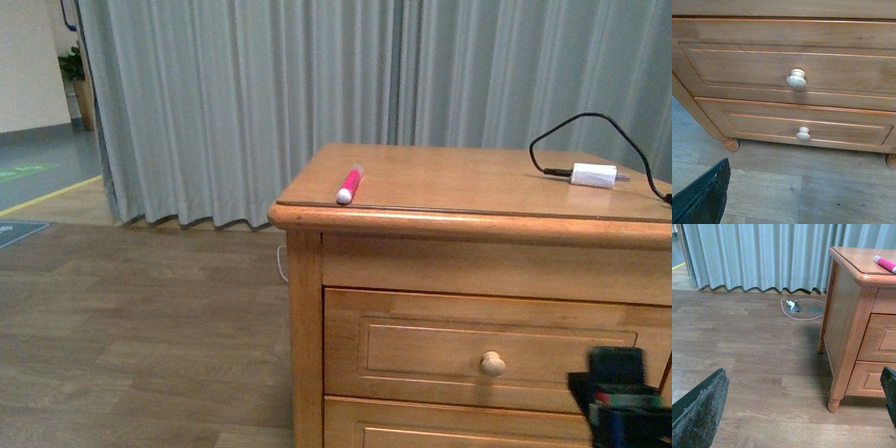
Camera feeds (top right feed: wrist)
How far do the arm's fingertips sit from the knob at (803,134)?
about 10.9in

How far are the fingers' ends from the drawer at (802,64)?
about 7.0in

